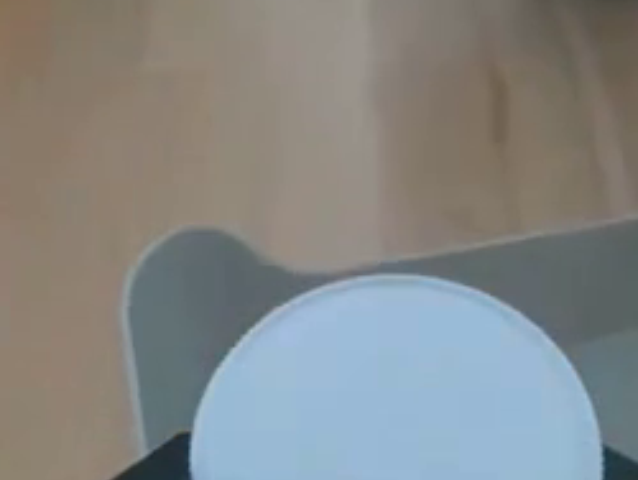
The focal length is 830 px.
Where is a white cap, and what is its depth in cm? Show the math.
Pixel: (394, 460)
Endpoints: (192, 467), (600, 467)
Size in pixels = 600 − 192 = 408 px
Real size ≈ 4.5 cm
Distance = focal length × real size / size in pixels = 830 × 4.5 / 408 = 9.2 cm
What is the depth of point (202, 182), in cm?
29.8
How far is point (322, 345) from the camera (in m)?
0.101
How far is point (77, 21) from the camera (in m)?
0.347
